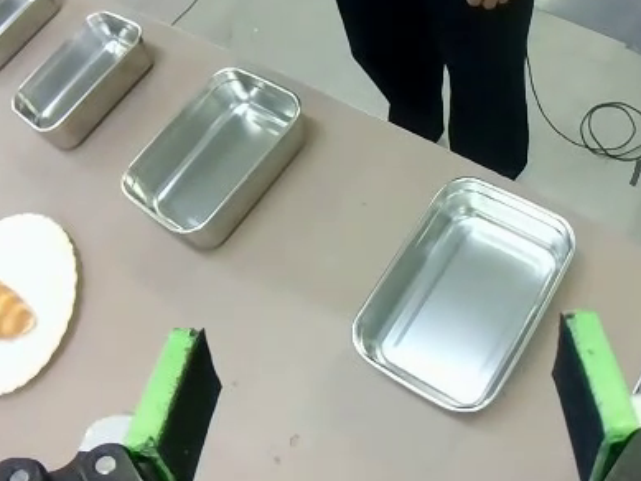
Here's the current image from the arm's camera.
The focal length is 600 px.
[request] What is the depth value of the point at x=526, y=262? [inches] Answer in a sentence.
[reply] The point at x=526, y=262 lies at roughly 20.2 inches from the camera.
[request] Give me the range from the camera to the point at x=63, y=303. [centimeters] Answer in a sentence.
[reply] Along the camera's viewing axis, the point at x=63, y=303 is 59.4 centimeters out.
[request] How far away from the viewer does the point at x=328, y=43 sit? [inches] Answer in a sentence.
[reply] The estimated depth of the point at x=328, y=43 from the camera is 75.9 inches.
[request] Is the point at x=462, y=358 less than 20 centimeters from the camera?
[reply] No
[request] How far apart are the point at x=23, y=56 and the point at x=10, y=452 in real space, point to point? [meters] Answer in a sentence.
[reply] The distance separating the point at x=23, y=56 and the point at x=10, y=452 is roughly 0.606 meters.
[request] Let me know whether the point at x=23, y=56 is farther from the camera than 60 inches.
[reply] No
